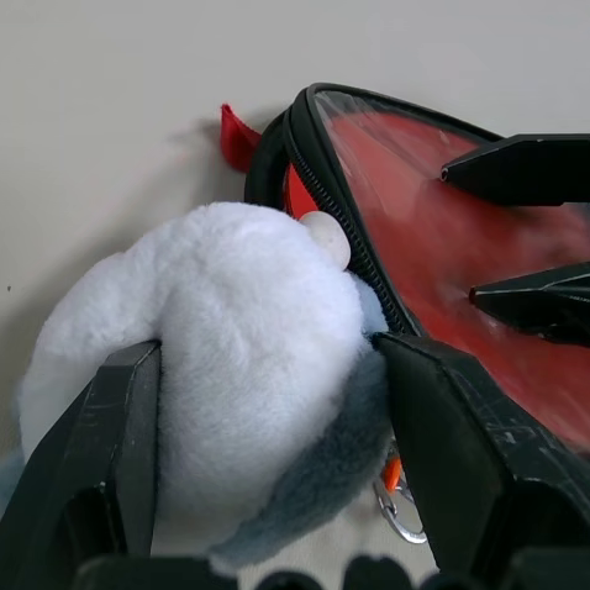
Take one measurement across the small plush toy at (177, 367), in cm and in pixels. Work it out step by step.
True size ≈ 7.4 cm
Endpoints: (39, 333), (387, 421)
Size in pixels = √((387 - 39)² + (421 - 333)²) = 359 px
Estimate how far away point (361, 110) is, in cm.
19.4
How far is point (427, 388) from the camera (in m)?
0.079
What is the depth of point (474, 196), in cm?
19.0
